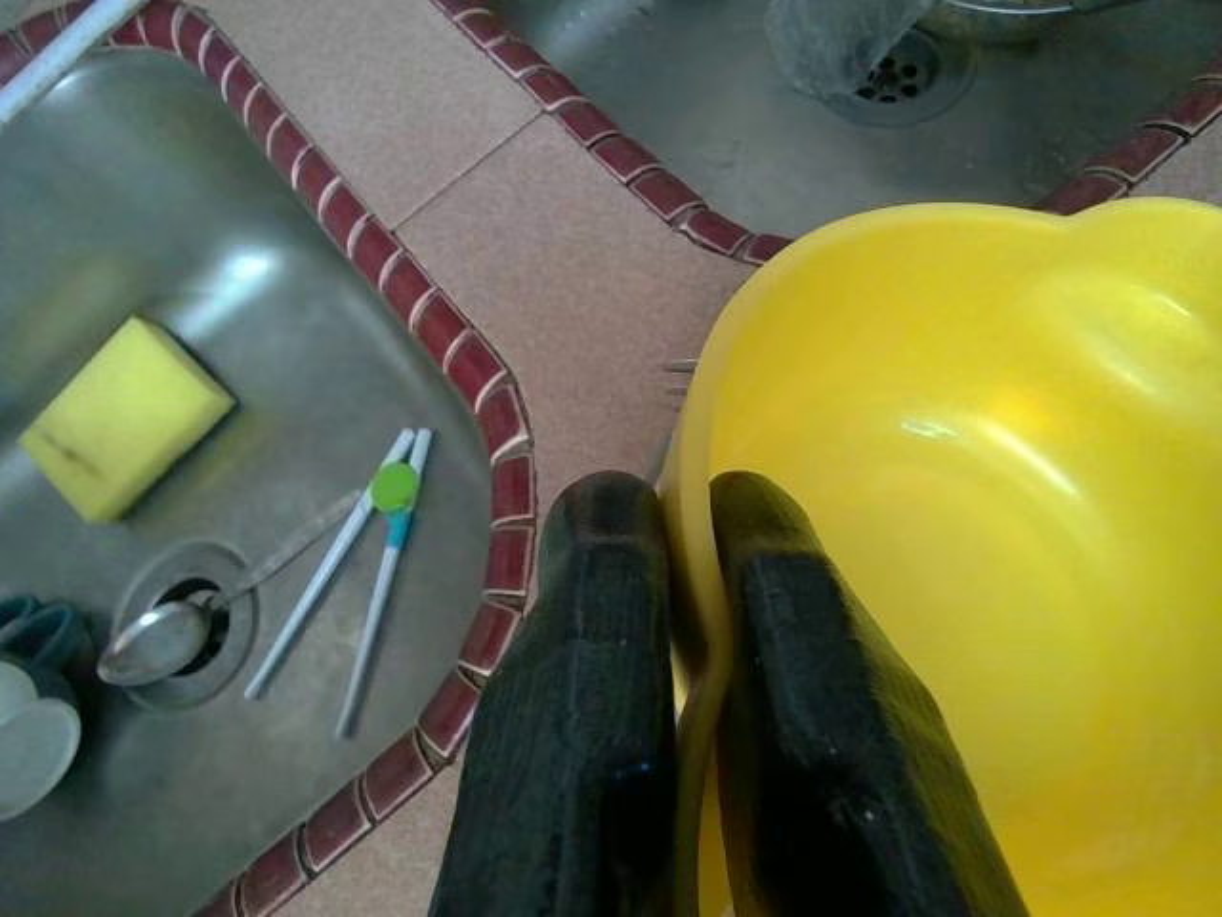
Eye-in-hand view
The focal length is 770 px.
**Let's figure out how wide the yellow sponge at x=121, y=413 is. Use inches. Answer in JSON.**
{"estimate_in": 3}

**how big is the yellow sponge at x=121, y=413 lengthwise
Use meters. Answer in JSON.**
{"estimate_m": 0.10}

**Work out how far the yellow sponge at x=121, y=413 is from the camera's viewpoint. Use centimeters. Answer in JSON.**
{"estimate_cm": 40}

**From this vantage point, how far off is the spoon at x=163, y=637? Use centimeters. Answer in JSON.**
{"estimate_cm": 39}

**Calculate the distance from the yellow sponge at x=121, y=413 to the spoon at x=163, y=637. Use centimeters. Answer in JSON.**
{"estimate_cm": 12}

